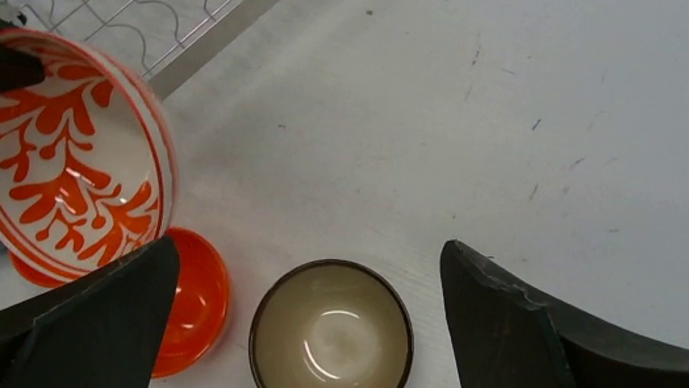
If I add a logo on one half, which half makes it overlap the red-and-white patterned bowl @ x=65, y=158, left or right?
left

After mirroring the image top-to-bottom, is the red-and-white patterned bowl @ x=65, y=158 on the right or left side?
left

